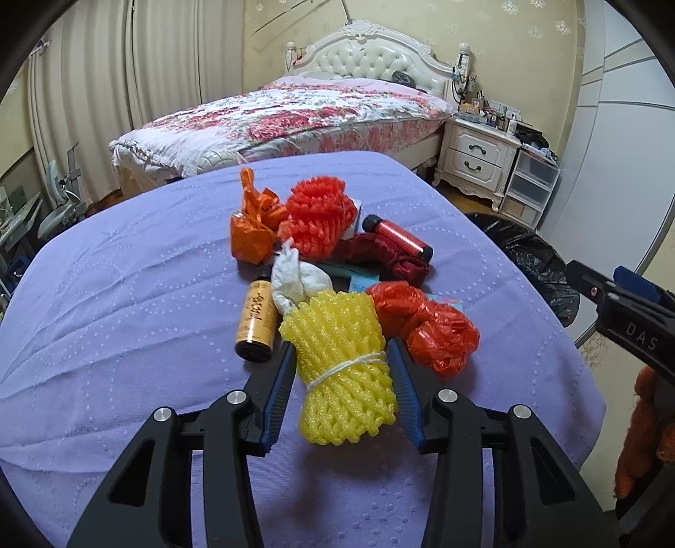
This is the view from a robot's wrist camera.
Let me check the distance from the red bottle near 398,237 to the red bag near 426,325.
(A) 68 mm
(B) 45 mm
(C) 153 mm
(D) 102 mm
D
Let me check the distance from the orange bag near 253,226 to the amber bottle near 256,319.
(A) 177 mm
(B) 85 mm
B
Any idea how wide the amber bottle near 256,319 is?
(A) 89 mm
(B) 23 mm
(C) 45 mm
B
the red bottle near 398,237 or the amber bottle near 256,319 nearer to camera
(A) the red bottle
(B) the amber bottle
B
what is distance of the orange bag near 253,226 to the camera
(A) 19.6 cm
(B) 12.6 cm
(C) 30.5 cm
A
